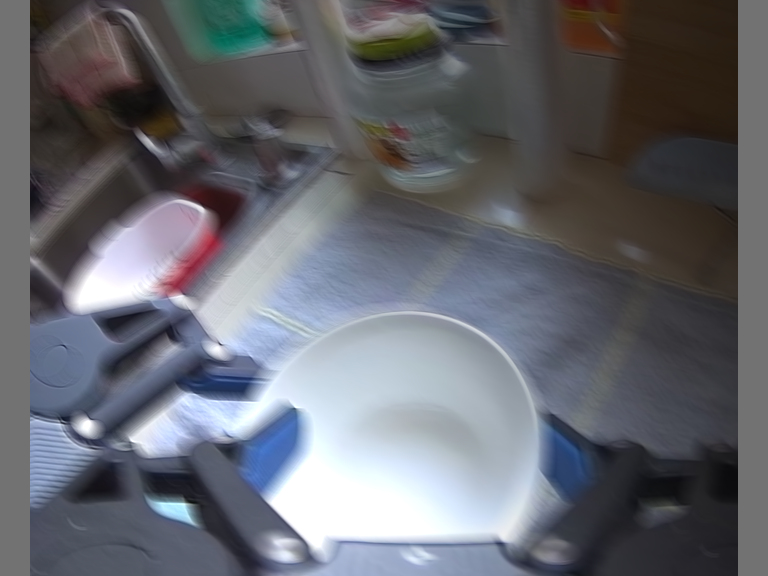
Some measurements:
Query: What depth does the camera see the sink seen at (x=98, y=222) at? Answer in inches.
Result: Maybe 31.2 inches.
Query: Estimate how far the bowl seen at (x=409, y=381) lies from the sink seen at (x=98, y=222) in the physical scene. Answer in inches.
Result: approx 34.9 inches
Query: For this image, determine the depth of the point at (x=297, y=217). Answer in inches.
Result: 17.6 inches, roughly.
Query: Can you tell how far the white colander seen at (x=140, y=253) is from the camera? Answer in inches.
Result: 21.6 inches or so.
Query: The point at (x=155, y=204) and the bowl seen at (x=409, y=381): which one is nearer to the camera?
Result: Should be the bowl seen at (x=409, y=381).
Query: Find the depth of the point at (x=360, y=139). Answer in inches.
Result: The point at (x=360, y=139) sits about 18.6 inches away.
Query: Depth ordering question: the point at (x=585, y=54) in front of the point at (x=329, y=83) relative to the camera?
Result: yes
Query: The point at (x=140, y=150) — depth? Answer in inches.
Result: 32.3 inches from the camera.
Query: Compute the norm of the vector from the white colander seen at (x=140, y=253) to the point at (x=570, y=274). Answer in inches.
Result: Best guess: 20.6 inches.
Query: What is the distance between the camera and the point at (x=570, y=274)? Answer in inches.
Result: Looks like 12.1 inches.
